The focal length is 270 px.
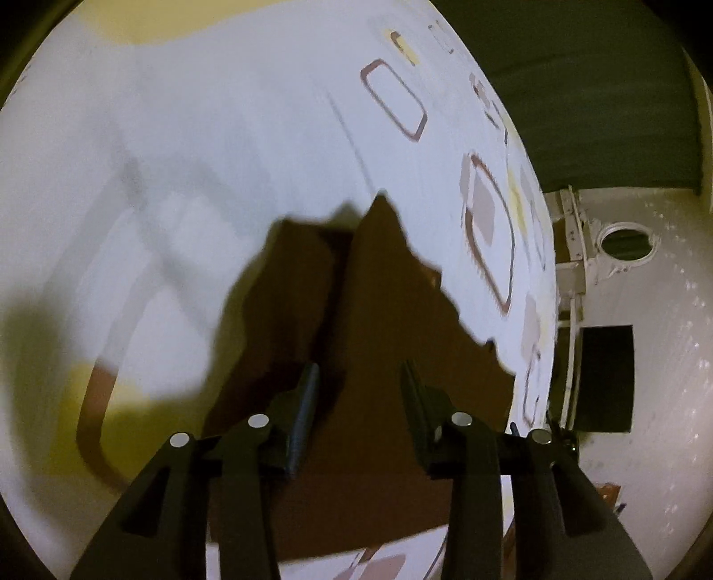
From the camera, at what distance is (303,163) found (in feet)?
0.566

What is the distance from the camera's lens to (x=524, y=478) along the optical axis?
0.175ft

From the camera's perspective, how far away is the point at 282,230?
0.159 m

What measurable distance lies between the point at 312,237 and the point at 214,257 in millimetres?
59

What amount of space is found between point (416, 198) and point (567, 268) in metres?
2.178

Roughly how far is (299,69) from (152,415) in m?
0.270

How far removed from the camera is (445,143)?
1.115ft

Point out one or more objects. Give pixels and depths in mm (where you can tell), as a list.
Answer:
- white bedsheet (201, 134): 121 mm
- small brown garment (379, 321): 189 mm
- white wall (660, 357)

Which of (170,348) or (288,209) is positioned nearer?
(170,348)

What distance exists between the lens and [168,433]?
0.335 feet

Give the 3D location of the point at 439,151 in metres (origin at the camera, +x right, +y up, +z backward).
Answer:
(0.108, 0.196, -0.319)

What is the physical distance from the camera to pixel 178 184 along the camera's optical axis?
11.4 cm

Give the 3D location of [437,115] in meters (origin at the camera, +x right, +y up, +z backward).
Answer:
(0.121, 0.278, -0.338)

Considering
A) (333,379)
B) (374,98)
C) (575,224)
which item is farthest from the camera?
(575,224)

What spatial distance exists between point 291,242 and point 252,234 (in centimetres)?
2.4

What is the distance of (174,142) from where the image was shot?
0.109 meters

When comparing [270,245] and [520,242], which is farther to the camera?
[520,242]

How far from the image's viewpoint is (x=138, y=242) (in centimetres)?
10.0
